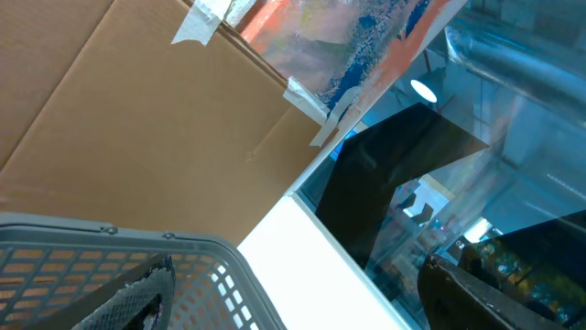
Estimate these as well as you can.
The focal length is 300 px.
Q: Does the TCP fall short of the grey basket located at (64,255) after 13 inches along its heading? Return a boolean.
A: false
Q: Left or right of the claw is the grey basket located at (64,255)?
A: left
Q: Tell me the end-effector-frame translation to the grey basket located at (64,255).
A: left by 12.0 inches / down by 8.1 inches / forward by 8.9 inches
